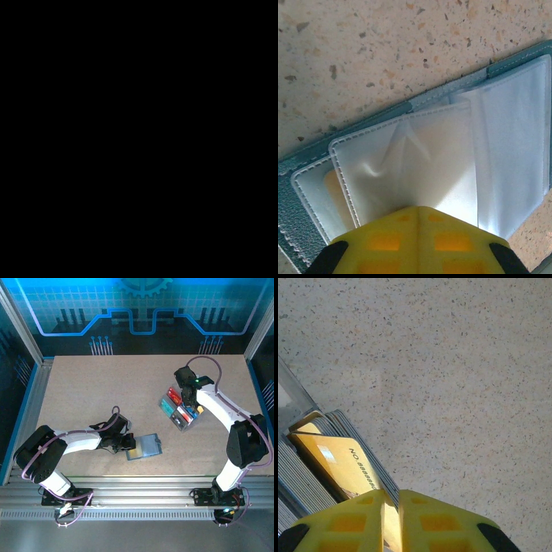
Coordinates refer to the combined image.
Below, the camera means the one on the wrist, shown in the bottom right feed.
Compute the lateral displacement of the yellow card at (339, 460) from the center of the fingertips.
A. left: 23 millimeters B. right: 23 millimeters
A
